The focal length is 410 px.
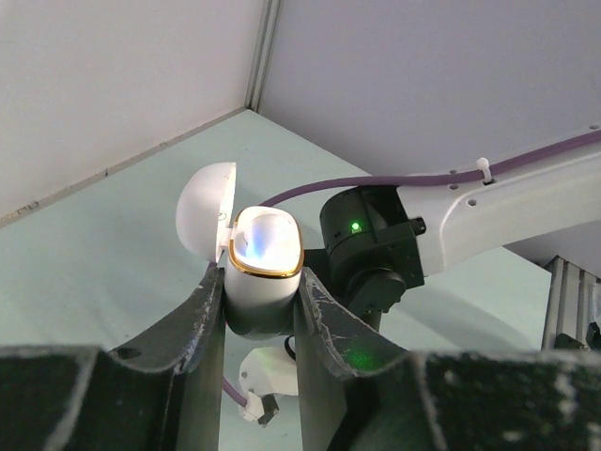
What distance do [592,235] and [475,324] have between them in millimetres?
326

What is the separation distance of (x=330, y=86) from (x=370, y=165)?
193 millimetres

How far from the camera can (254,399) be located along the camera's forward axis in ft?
1.218

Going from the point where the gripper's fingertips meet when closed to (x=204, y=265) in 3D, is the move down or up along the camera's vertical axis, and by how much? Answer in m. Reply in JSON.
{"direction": "down", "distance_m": 0.038}

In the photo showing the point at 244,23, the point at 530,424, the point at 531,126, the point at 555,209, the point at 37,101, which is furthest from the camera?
the point at 244,23

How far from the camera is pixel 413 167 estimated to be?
87.0 cm

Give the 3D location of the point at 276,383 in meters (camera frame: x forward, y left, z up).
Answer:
(0.373, 0.023, -0.147)

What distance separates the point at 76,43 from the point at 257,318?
0.560 meters

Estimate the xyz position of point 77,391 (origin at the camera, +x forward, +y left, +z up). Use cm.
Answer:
(3.4, 2.0, -1.5)

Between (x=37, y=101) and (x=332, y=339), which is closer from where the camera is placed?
(x=332, y=339)

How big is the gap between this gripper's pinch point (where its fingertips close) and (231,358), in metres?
0.368

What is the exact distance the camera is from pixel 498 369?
0.034 m

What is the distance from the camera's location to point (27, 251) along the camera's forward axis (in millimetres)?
509

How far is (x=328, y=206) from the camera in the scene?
327 mm

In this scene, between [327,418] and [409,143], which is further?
[409,143]

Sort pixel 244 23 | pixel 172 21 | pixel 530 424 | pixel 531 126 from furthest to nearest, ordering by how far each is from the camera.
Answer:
1. pixel 244 23
2. pixel 531 126
3. pixel 172 21
4. pixel 530 424

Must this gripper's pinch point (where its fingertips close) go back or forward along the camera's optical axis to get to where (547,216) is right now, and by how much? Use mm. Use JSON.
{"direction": "forward", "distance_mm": 135}

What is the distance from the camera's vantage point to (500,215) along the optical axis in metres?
0.281

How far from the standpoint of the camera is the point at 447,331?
0.604 m

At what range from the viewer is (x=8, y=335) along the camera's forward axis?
0.425 metres

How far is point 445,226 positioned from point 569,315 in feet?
1.847

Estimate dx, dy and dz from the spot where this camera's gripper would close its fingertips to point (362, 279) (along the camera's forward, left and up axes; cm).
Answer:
(13.7, -5.6, -1.8)

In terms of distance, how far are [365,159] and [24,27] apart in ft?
2.185

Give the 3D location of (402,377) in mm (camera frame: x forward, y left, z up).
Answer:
(40, -10, -15)

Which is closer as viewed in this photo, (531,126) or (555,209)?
(555,209)

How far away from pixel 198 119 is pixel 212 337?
2.660 feet

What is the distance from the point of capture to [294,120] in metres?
0.959
